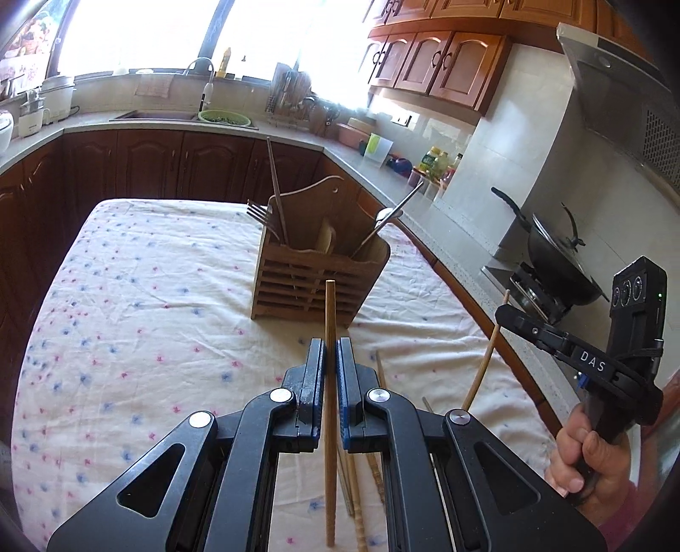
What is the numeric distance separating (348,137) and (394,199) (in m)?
0.996

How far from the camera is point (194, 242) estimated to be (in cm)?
40.9

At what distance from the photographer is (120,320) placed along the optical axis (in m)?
0.246

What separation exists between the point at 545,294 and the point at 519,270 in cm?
11.3

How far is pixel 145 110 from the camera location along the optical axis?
1.107 metres

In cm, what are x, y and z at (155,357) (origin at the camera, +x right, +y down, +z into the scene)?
(-18.9, 8.7, 23.6)

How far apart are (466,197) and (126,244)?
107.9 centimetres

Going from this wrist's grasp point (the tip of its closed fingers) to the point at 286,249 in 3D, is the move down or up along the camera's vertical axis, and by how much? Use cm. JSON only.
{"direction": "up", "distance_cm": 6.6}

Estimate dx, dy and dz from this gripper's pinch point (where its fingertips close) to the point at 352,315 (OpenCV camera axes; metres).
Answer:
(0.037, 0.018, 0.238)

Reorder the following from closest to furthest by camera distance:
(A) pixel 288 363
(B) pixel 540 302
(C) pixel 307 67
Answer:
(A) pixel 288 363 → (B) pixel 540 302 → (C) pixel 307 67

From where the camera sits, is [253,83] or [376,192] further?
[253,83]

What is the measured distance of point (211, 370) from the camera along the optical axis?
25.6cm

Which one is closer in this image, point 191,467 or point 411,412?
point 191,467

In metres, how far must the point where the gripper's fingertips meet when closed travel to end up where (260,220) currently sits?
0.159

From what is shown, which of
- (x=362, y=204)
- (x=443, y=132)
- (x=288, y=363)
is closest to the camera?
(x=288, y=363)

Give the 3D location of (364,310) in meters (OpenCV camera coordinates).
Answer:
(0.061, 0.052, 0.427)

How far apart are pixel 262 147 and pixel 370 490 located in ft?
4.445

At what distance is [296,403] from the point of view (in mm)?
73

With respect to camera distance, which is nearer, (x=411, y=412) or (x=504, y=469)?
(x=504, y=469)

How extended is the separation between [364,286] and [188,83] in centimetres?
174.6

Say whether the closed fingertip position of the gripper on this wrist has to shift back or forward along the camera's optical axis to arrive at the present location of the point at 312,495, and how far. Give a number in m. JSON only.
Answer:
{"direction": "forward", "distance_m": 0.054}

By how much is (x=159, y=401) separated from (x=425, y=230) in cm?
72.1

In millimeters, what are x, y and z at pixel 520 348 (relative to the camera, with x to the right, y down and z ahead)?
(405, 147, 426)

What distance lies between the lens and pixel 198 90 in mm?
1192

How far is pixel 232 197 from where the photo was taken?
1.291 m

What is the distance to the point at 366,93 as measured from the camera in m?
1.743

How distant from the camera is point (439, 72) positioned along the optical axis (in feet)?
2.828
